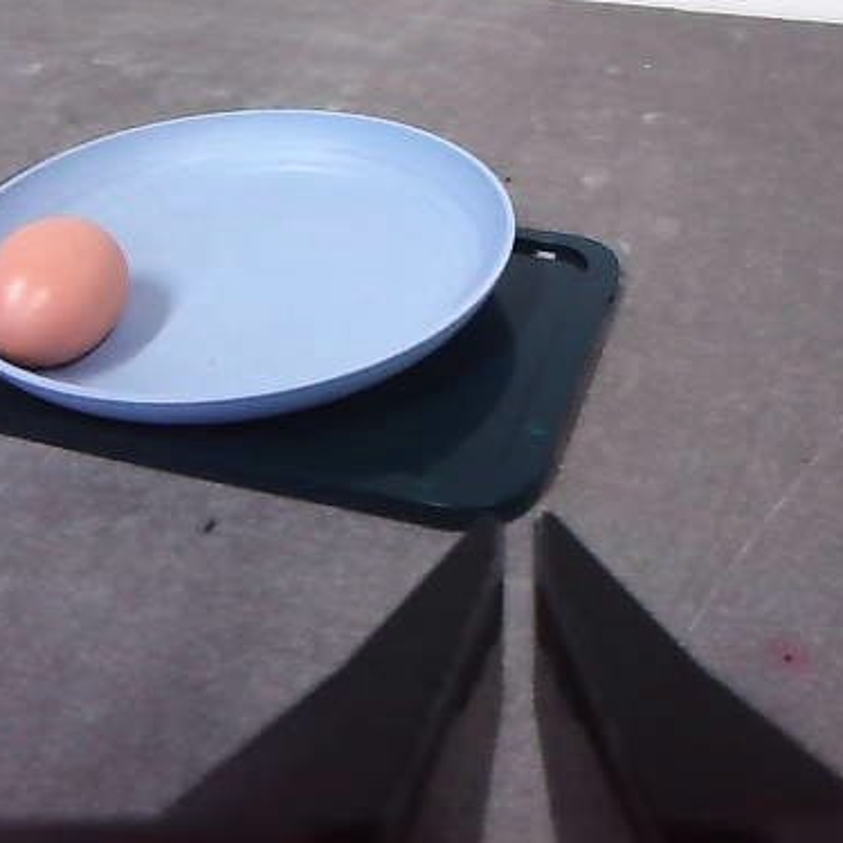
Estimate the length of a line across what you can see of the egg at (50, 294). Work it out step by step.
Actual size ≈ 5.1 cm
Opposite edges: (50, 216), (50, 365)
Size in the image = 365 - 216 = 149 px
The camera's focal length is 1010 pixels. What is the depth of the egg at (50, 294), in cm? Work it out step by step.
Depth = focal length · actual size / size in the image = 1010 · 5.1 / 149 = 34.6 cm
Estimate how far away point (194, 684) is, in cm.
24.3
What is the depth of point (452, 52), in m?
0.624
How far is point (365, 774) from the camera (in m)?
0.070
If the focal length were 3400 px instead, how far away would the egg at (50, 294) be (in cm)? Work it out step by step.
Depth = focal length · actual size / size in the image = 3400 · 5.1 / 149 = 116.4 cm
